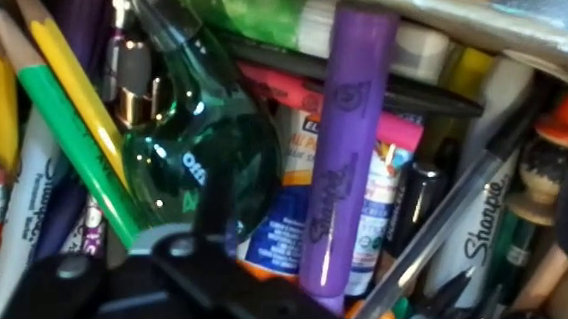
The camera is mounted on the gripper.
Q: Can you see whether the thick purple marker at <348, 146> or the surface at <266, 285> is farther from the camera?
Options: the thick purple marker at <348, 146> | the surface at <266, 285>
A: the thick purple marker at <348, 146>
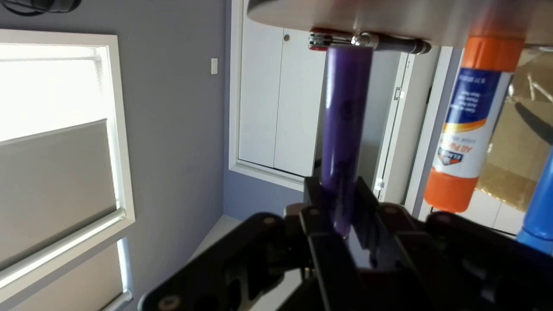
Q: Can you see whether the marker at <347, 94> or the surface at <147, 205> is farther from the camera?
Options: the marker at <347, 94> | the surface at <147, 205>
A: the surface at <147, 205>
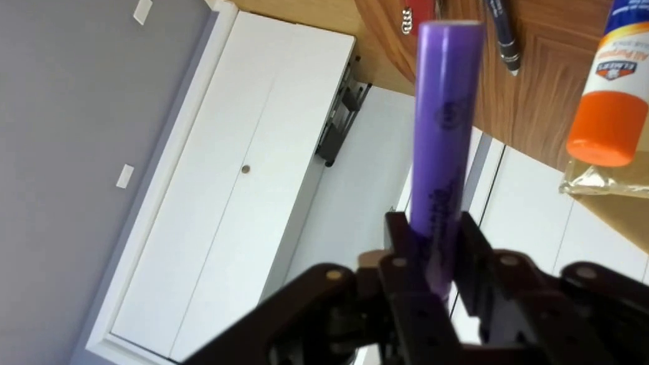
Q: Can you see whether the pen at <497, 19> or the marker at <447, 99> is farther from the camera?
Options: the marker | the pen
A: the pen
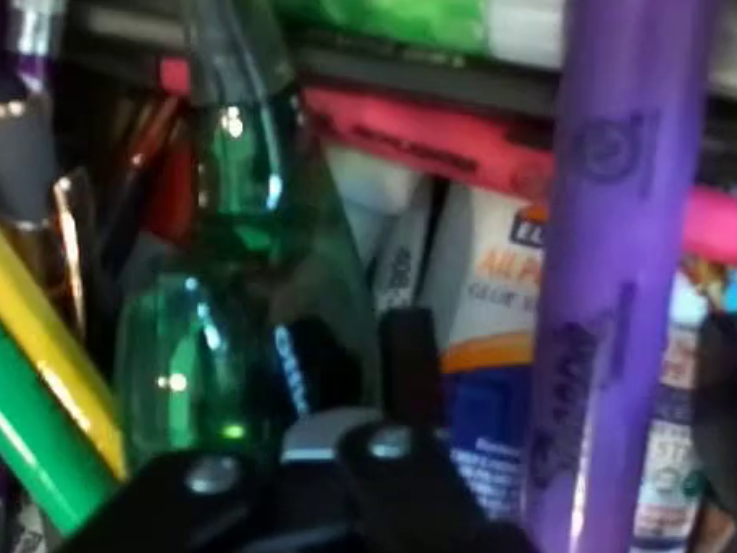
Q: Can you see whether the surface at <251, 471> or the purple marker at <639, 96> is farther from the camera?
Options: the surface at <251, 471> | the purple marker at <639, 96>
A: the purple marker at <639, 96>
